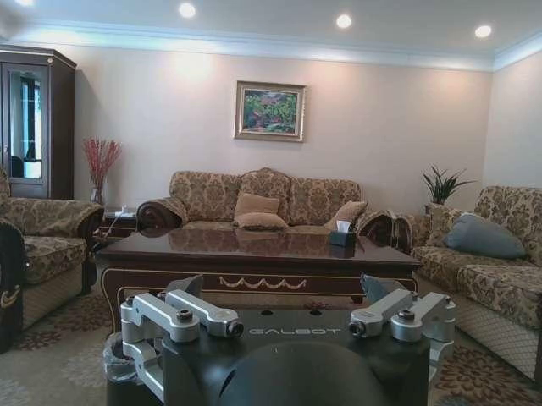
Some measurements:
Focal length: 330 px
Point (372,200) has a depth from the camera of 3.87 metres.
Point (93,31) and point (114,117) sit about 0.95 metres from each other.
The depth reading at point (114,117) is 3.69 metres.
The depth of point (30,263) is 1.72 metres.
